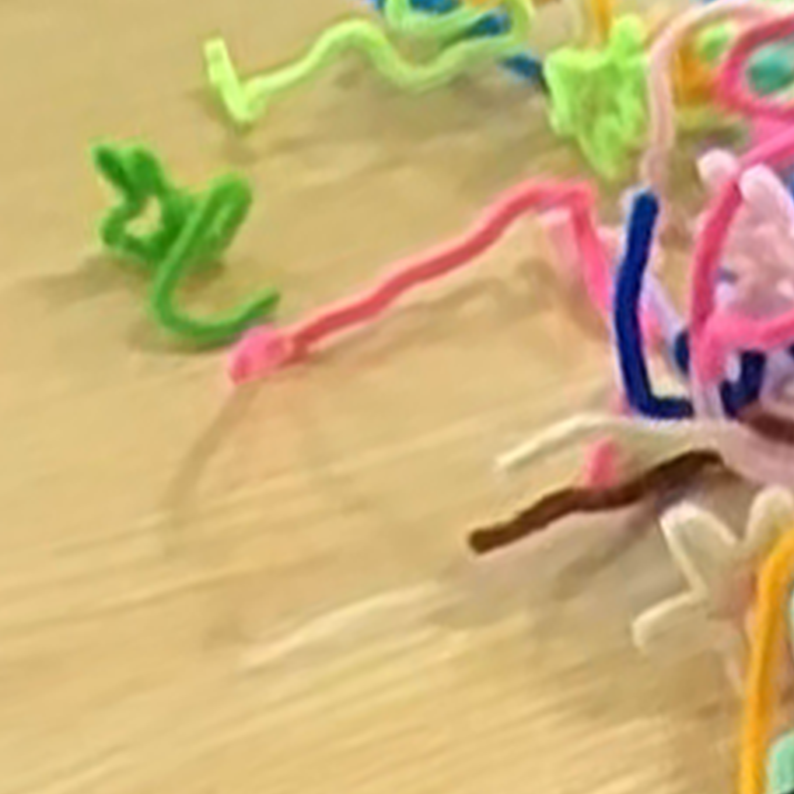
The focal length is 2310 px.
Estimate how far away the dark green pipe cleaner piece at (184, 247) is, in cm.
63.1
